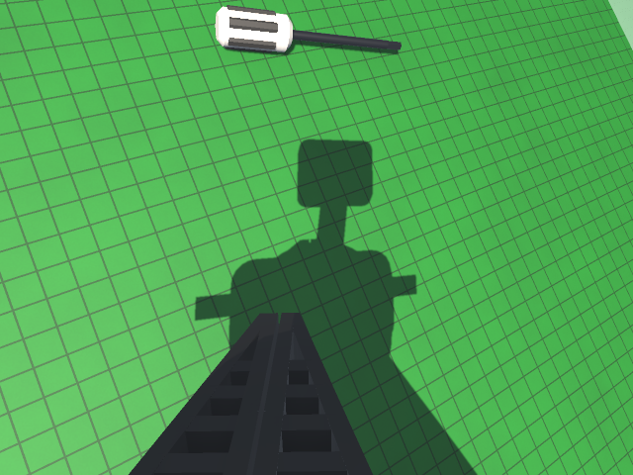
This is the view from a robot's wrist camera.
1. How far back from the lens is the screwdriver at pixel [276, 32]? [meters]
0.234
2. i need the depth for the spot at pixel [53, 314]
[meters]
0.187
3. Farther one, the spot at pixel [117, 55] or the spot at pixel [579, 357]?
spot at pixel [579, 357]
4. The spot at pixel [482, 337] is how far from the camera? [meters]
0.259
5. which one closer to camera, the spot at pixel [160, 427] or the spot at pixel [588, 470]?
spot at pixel [160, 427]
